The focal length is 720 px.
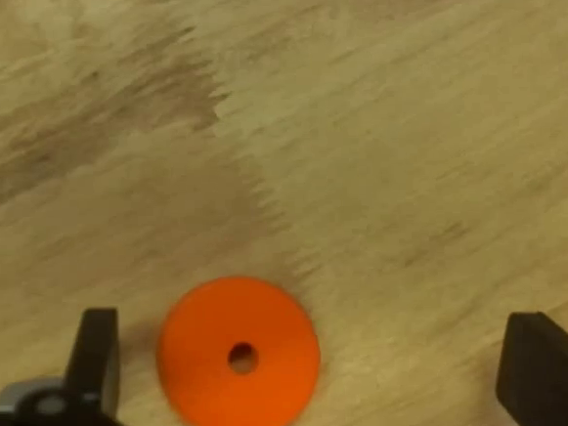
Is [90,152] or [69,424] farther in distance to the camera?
[90,152]

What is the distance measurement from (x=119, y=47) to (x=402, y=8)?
0.239 feet

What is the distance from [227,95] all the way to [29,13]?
5.2cm

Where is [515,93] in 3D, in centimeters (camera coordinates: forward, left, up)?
(19.6, -5.8, 3.0)

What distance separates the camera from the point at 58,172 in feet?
0.546

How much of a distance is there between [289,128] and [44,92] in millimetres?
61

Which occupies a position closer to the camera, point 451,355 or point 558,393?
point 558,393

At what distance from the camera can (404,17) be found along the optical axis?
7.59 inches

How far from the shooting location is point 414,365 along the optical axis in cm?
17.8

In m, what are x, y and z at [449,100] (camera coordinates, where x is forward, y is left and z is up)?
(0.192, -0.041, 0.028)

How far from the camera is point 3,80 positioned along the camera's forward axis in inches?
6.57

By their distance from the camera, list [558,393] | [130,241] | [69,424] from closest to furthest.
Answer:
[69,424] → [558,393] → [130,241]

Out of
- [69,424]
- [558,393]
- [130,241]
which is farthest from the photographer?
[130,241]

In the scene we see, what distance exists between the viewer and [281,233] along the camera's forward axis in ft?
0.578

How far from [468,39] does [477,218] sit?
0.152 feet

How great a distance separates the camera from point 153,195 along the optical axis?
0.171 meters

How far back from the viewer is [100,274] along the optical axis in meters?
0.165

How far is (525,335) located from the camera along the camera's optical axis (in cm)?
15.7

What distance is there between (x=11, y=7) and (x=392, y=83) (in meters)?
0.097

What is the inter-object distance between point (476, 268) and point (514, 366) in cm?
3.1

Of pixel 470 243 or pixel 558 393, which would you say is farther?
pixel 470 243

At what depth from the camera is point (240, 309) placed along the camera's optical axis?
0.166m

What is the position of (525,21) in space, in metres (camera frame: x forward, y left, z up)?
(0.200, -0.061, 0.049)
